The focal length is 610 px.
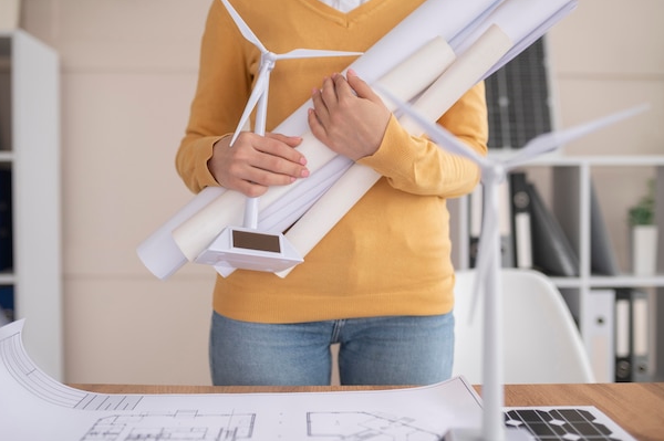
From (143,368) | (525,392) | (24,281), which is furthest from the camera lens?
(143,368)

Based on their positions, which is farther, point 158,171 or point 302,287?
point 158,171

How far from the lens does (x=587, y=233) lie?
198 centimetres

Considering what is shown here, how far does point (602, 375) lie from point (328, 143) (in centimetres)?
159

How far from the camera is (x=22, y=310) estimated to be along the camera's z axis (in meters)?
1.94

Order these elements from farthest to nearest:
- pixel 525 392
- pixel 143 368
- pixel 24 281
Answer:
pixel 143 368 → pixel 24 281 → pixel 525 392

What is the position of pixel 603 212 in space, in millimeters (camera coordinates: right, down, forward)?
(1028, -29, 2318)

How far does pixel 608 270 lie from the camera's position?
80.9 inches

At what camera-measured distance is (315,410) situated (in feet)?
2.23

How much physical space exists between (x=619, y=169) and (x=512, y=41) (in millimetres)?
1647

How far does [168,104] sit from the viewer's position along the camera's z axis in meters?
2.26

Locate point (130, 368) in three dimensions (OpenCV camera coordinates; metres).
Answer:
(-0.75, 0.55, 2.29)

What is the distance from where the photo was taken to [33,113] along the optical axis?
6.56 ft

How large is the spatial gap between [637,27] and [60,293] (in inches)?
92.1

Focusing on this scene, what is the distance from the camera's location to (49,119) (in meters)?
2.09

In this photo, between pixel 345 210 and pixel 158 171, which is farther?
pixel 158 171

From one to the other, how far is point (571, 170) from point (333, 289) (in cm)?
143

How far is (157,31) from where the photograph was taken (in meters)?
2.25

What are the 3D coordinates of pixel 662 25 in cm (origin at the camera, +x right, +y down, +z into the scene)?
(123, -73, 229)

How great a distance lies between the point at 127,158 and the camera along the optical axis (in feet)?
7.44

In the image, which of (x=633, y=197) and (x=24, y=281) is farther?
(x=633, y=197)

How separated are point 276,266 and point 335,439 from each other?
0.28 meters

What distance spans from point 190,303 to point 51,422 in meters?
1.65
